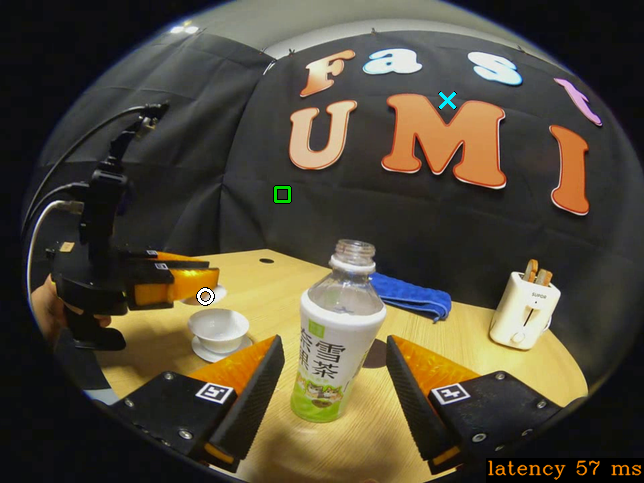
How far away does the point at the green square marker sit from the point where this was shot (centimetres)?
77.6 centimeters from the camera.
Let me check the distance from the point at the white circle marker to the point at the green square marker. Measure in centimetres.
approx 63.0 centimeters
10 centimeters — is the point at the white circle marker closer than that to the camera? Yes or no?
No
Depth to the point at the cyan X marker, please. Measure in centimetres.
I'd estimate 39.9 centimeters.
